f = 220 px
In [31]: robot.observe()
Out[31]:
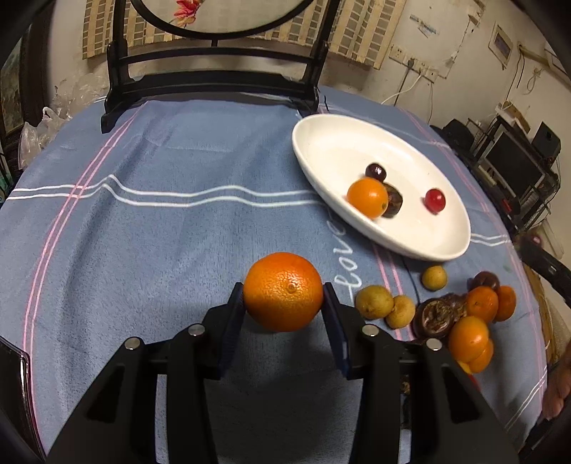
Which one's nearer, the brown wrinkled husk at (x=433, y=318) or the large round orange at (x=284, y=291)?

the large round orange

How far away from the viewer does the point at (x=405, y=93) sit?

87.0 cm

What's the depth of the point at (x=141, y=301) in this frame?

11.9 cm

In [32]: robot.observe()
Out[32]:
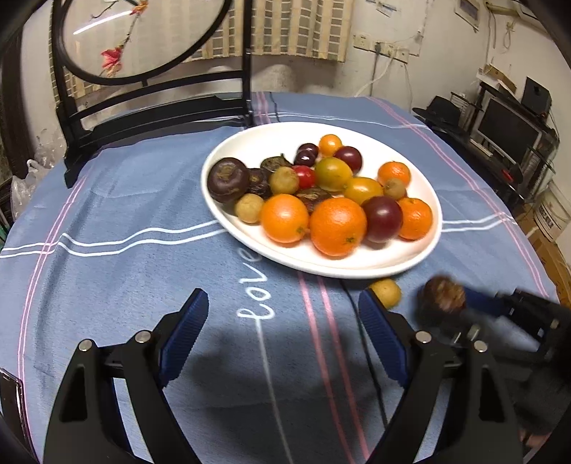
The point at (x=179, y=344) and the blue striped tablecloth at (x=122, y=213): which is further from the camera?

the blue striped tablecloth at (x=122, y=213)

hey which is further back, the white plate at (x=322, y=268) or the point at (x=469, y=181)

the point at (x=469, y=181)

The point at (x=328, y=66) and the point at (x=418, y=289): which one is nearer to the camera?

the point at (x=418, y=289)

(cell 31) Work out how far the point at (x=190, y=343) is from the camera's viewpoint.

6.7 cm

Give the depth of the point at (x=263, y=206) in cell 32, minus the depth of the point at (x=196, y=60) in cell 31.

-53.1 cm

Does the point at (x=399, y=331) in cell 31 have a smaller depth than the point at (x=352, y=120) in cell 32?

yes

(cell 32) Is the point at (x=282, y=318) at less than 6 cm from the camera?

no

